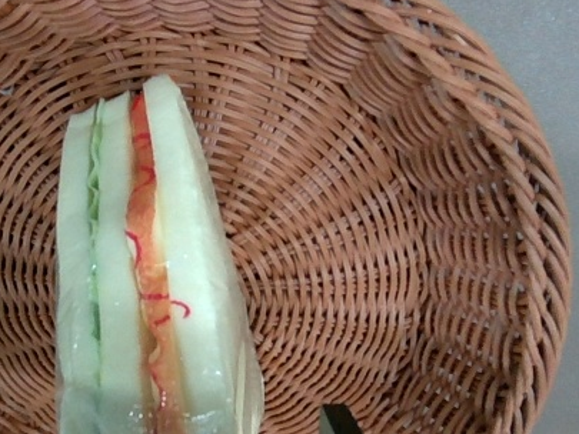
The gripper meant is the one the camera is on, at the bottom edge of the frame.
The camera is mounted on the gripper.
Compute the distance along the gripper's forward axis from the finger tips to the basket at (x=399, y=243).
(A) 4 centimeters
(B) 3 centimeters
(C) 8 centimeters
C

For alignment with the sandwich at (x=147, y=343), how should the TCP move sideways and vertically in the tool frame?
(A) left by 1 centimeter, down by 2 centimeters
(B) left by 1 centimeter, up by 2 centimeters
B

From the wrist cam's point of view, where is the basket at (x=399, y=243) relative to the gripper's aim, horizontally and vertically?
(A) left by 9 centimeters, down by 4 centimeters
(B) left by 9 centimeters, up by 4 centimeters
(C) right by 9 centimeters, down by 4 centimeters
(D) right by 9 centimeters, up by 4 centimeters
D

Checking: how far is the sandwich at (x=147, y=343) from my camera right now?
(A) 9 centimeters
(B) 16 centimeters
(C) 44 centimeters
(D) 26 centimeters
B

